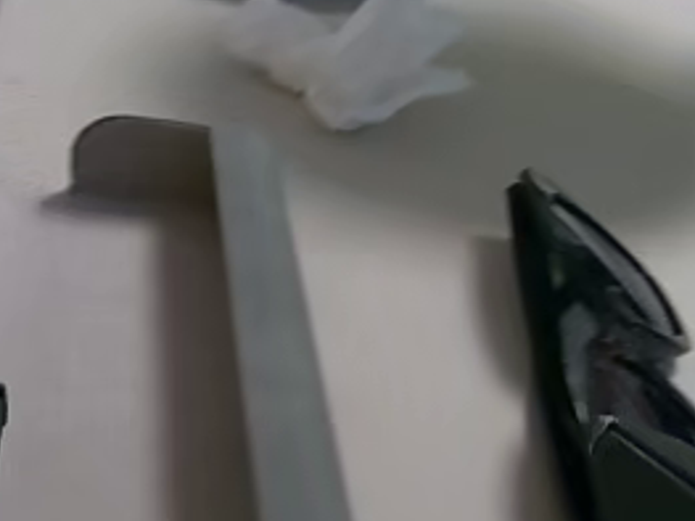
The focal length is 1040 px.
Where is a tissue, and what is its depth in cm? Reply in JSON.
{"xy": [363, 70], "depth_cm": 33.9}
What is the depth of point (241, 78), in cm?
36.8
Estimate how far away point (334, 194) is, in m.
0.322
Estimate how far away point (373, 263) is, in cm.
29.9
